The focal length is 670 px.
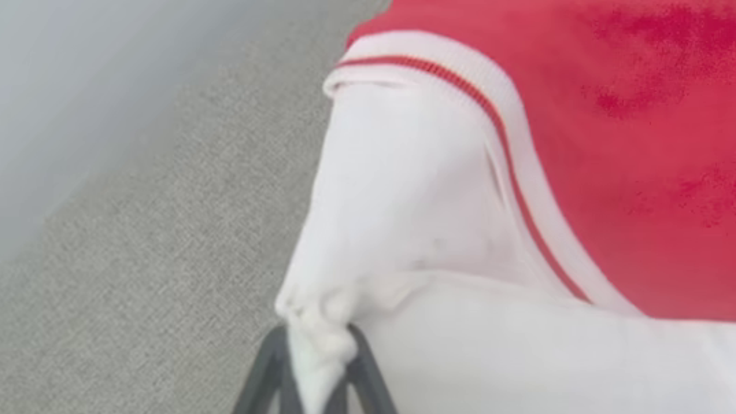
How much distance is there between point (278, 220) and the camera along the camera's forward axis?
0.299 m

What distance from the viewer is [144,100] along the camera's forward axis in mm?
531

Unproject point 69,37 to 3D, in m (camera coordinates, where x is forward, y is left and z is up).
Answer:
(0.465, 0.202, 0.114)

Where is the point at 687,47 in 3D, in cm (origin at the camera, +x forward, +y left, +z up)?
(21.7, -9.9, 4.9)

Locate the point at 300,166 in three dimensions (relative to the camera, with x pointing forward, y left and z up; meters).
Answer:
(0.310, 0.030, 0.018)

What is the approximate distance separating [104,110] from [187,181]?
21.9cm

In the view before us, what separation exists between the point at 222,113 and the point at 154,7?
0.631 ft

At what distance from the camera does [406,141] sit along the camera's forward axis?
0.137m

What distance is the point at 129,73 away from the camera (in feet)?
1.671

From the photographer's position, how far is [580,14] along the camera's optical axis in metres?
0.198

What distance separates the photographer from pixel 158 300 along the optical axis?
11.74 inches

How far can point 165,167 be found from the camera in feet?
1.121

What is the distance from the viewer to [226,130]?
0.340 m

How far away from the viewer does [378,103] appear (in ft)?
0.469
